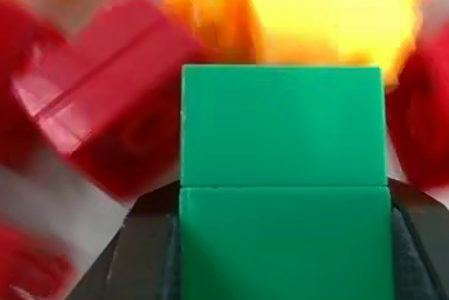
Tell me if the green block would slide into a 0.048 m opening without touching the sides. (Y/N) Y
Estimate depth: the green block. The depth is 0.080 m.
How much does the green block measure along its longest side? Around 0.032 m, longest side.
